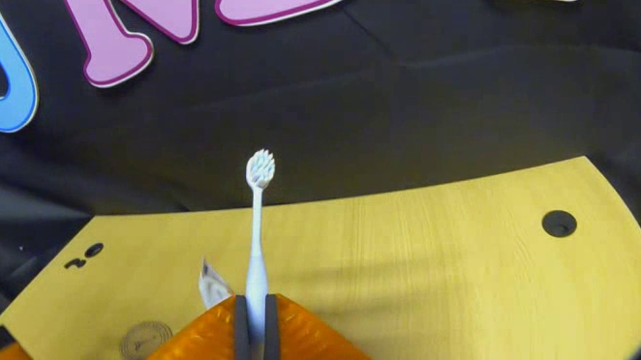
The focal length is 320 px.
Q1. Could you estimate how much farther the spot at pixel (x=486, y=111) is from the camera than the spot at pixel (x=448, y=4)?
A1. About 96 mm further away.

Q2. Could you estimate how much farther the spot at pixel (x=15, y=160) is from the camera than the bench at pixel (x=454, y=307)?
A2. About 169 mm further away.

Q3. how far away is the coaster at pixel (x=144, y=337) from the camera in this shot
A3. Roughly 329 mm.

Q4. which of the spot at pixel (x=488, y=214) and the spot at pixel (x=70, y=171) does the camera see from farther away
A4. The more distant is the spot at pixel (x=70, y=171).

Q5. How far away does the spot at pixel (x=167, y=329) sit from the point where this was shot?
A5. I'd estimate 340 mm.

